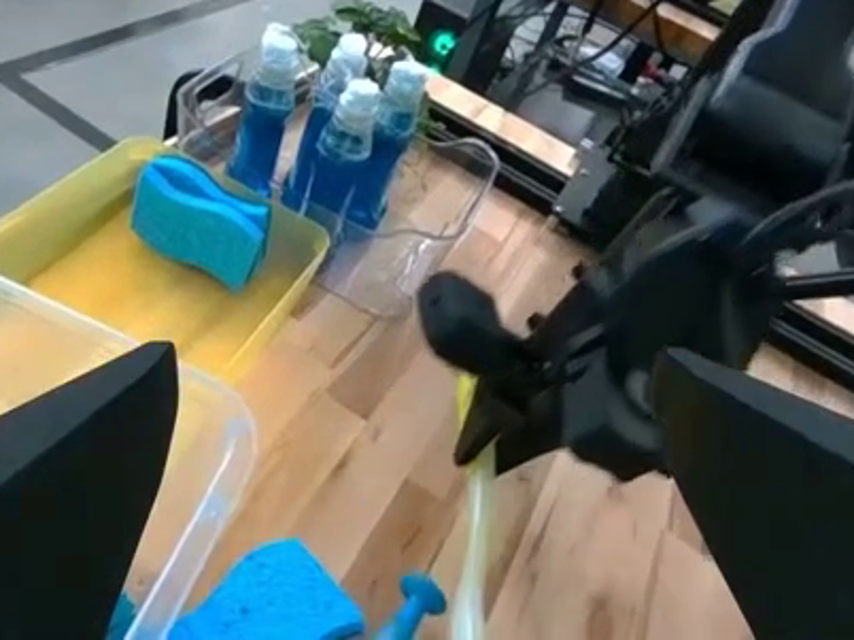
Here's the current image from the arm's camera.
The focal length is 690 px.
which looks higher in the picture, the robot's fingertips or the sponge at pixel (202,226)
The sponge at pixel (202,226)

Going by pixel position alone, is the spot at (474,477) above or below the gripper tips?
Below

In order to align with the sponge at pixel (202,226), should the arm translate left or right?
Left

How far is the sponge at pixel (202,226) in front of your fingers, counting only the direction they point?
410 mm

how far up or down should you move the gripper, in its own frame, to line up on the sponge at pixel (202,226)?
Down by 100 mm

